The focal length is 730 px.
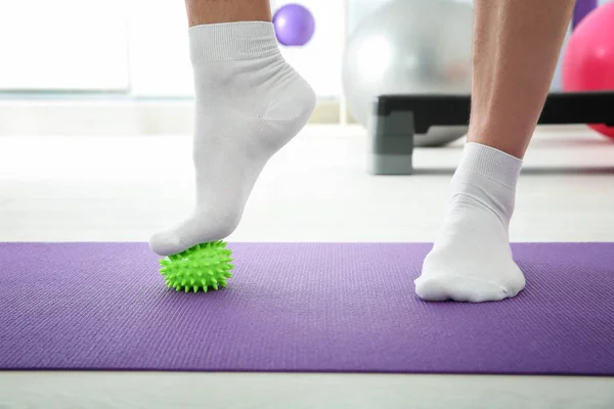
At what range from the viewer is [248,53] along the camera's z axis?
3.28 ft

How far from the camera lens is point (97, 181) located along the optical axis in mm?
2328

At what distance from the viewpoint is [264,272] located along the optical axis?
42.8 inches

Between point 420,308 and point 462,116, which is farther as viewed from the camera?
point 462,116

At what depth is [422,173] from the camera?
98.7 inches

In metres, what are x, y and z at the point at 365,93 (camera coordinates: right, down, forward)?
(0.26, -0.49, 3.20)

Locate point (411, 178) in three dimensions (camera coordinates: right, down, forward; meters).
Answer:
(0.34, -0.09, 2.38)

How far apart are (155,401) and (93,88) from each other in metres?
4.25

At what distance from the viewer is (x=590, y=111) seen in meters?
2.38

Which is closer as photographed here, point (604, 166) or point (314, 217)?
point (314, 217)

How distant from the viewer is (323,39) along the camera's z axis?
478 centimetres

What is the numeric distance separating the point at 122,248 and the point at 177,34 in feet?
11.8

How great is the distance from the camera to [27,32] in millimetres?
4383

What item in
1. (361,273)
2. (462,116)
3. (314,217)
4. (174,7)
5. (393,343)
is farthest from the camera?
(174,7)

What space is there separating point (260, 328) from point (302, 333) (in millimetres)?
50

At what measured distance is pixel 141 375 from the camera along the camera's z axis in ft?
2.23

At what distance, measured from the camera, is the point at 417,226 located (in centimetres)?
154

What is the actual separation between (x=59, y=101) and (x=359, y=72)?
2201 millimetres

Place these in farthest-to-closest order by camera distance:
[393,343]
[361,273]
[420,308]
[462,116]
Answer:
1. [462,116]
2. [361,273]
3. [420,308]
4. [393,343]

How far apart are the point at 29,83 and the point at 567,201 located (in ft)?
11.9

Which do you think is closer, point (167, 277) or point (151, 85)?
point (167, 277)

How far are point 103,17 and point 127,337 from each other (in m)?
4.07

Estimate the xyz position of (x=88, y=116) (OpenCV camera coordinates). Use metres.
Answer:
(-1.32, -0.53, 4.39)
